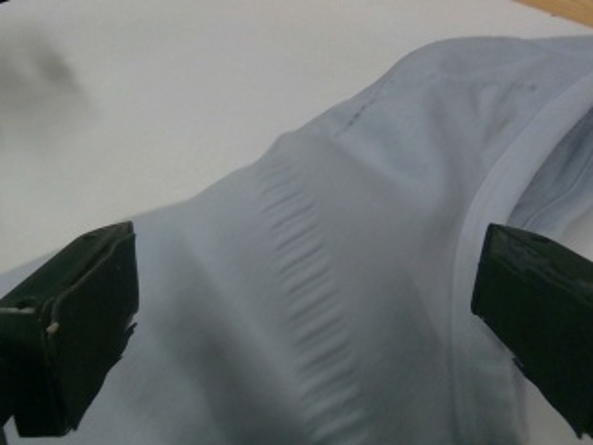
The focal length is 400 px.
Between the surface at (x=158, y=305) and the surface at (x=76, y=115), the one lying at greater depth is the surface at (x=76, y=115).
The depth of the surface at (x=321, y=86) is 280 millimeters.
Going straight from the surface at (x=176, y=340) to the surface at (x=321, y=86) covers 197 millimeters.
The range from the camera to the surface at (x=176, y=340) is 159 millimeters.
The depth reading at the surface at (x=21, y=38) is 356 millimeters.
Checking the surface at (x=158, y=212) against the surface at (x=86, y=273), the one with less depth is the surface at (x=86, y=273).
